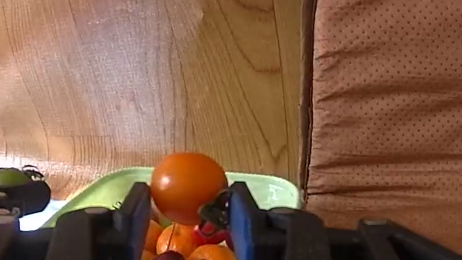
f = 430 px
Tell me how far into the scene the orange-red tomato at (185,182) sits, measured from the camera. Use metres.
0.139 m
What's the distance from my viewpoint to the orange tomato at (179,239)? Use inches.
11.4 in
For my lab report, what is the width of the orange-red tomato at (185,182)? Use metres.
0.022 m
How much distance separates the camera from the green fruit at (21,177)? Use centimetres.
22.4 cm
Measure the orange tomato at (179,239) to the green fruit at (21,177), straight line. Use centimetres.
12.3 cm
